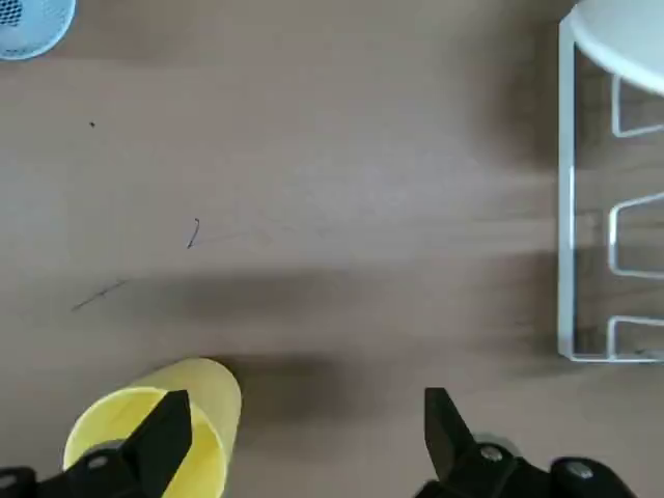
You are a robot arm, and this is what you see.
The camera depth at the spot at pixel (170, 454) is 12 centimetres.
As the crow flies, the spot at pixel (583, 236) to the spot at pixel (48, 400) is 37 centimetres.
From the viewpoint of this photo, the spot at pixel (583, 236) is 26 centimetres away.
